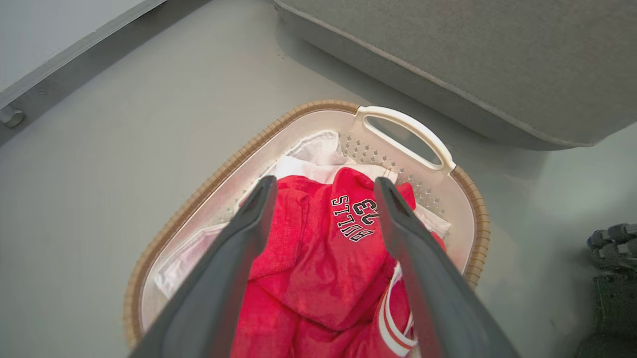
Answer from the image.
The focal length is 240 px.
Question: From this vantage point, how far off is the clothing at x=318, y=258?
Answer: 254 mm.

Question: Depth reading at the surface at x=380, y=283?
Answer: 238 mm.

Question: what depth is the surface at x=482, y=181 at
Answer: 389 mm.

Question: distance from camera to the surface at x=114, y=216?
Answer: 388 mm.

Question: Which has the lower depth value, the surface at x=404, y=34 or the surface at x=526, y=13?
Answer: The surface at x=526, y=13.

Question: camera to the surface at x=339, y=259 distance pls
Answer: 248 mm.

